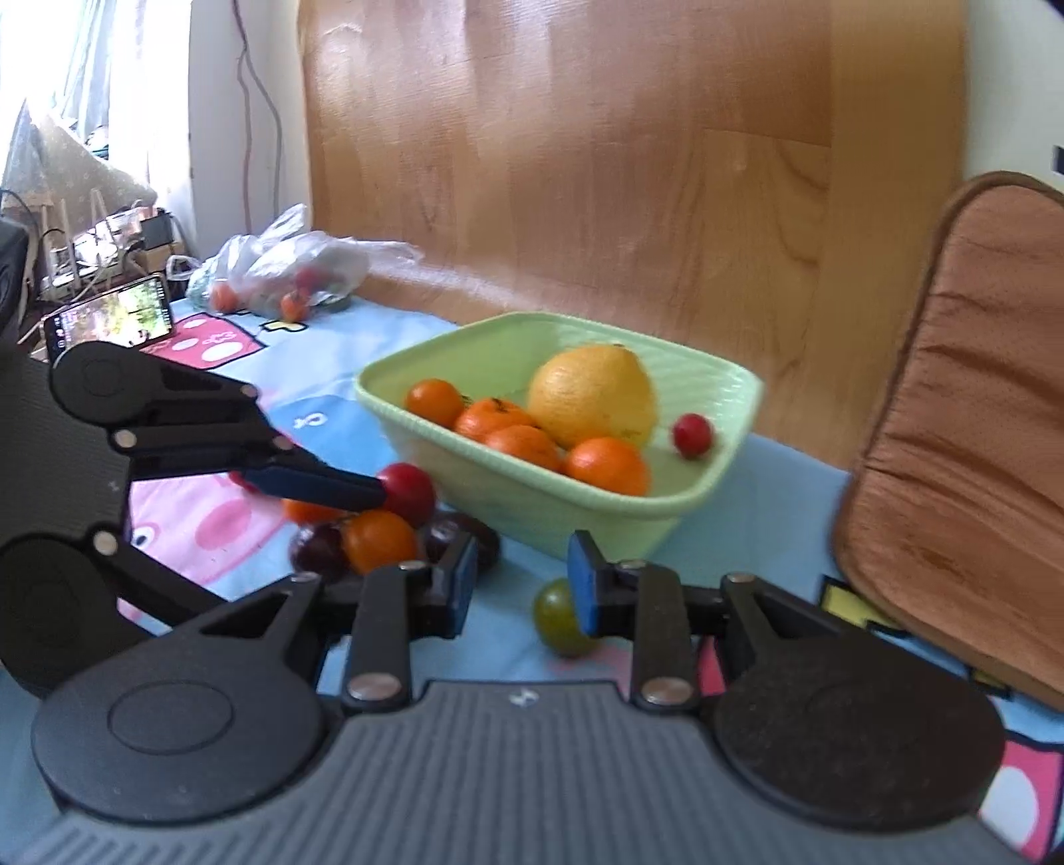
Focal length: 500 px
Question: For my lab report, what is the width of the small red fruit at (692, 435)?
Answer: Roughly 2.4 centimeters

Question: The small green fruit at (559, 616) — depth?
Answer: Roughly 15.1 centimeters

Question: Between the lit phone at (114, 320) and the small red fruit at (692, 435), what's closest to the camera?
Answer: The small red fruit

